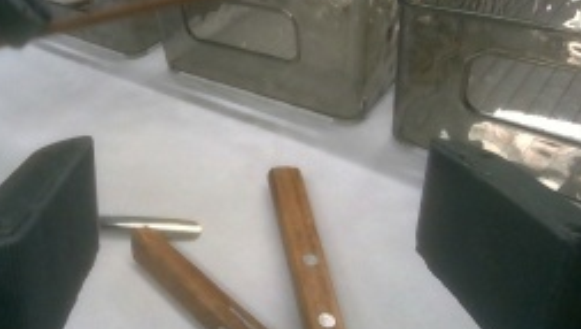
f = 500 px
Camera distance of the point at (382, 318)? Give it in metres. 0.194 m
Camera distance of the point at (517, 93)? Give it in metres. 0.291 m
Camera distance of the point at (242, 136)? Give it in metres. 0.282 m
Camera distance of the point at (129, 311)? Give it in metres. 0.197 m
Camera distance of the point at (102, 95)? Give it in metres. 0.327 m
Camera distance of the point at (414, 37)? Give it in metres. 0.227 m
